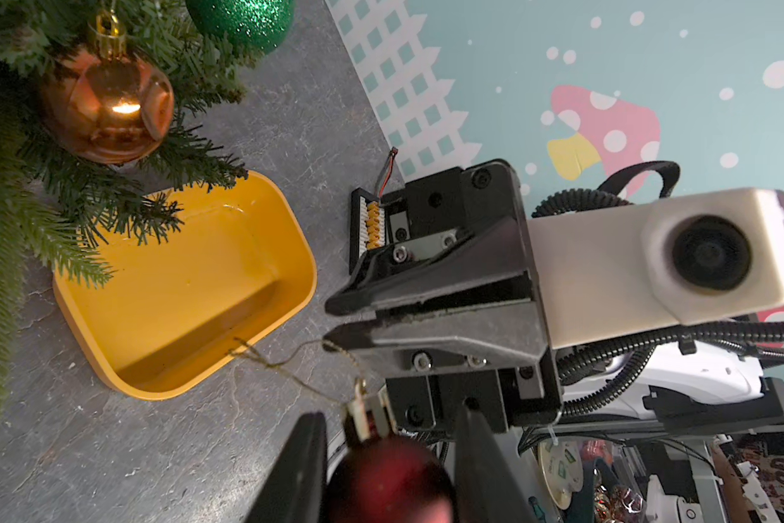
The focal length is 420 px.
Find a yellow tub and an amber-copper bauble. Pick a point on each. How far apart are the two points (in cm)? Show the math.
Yellow tub: pixel (205, 289), depth ≈ 48.3 cm
Amber-copper bauble: pixel (108, 97), depth ≈ 15.4 cm
Offset across the image ≈ 14.4 cm
Depth offset = 48.3 - 15.4 = 32.9 cm
Total distance = √(offset across the image² + depth offset²) = √(14.4² + 32.9²) = 35.9 cm
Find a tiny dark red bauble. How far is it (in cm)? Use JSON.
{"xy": [390, 500], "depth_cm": 7.9}
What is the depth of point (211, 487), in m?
0.423
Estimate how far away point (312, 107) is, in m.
0.730
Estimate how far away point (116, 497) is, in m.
0.364
